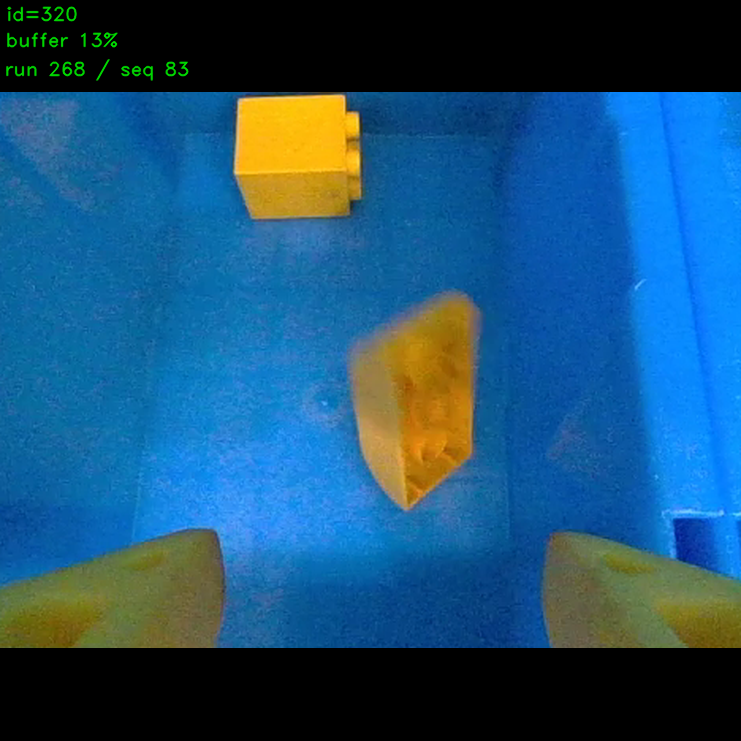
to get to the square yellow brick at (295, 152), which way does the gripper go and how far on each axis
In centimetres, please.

3.1 centimeters left, 3.3 centimeters up, 15.0 centimeters forward

